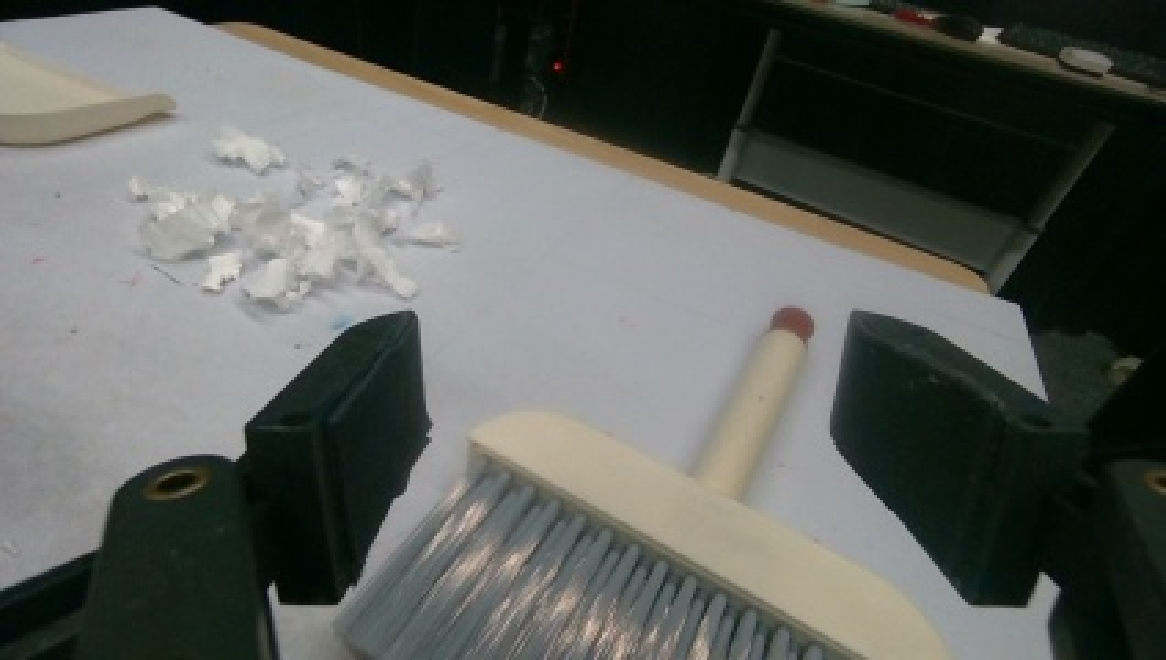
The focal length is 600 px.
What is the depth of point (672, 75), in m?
1.715
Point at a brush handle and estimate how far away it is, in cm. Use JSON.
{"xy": [743, 433], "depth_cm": 24.3}
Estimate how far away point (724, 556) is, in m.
0.184
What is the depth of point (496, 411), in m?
0.244
